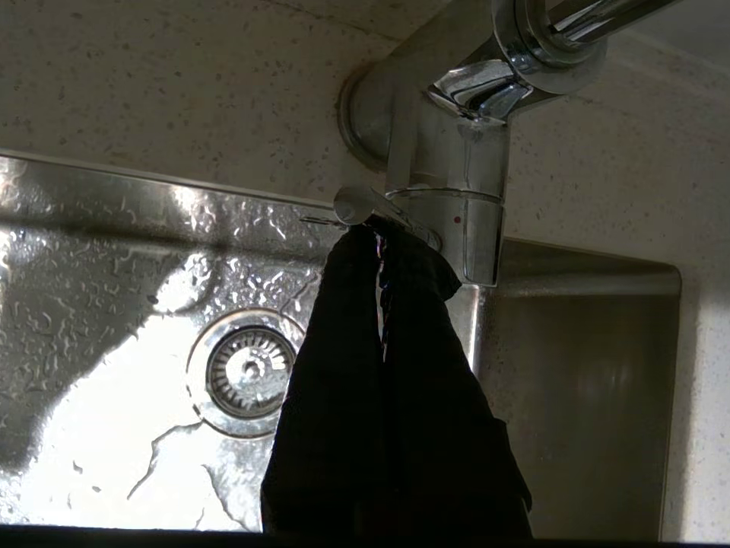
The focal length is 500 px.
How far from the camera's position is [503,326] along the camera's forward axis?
46.8cm

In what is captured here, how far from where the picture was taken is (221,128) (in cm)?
20.9

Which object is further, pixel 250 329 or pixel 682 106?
pixel 250 329

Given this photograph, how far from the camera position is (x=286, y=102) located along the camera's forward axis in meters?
0.219

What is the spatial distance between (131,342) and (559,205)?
0.317 metres

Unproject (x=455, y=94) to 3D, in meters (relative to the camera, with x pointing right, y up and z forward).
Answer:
(0.029, 0.058, 0.164)

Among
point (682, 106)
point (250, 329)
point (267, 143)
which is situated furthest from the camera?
point (250, 329)

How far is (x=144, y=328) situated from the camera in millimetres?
376

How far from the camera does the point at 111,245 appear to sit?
14.38 inches

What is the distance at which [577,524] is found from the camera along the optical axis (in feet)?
1.262

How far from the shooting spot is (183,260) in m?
0.393

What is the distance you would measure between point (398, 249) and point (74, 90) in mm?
151

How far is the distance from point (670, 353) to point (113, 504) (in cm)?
42.3

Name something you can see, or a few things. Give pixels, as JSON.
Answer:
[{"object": "faucet lever", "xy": [360, 205]}]

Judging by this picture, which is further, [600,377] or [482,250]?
[600,377]

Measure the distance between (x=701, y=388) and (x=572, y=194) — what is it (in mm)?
172

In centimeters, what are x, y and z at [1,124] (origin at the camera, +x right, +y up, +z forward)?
(-13.5, 5.6, 17.3)

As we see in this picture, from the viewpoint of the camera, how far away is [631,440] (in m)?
0.354
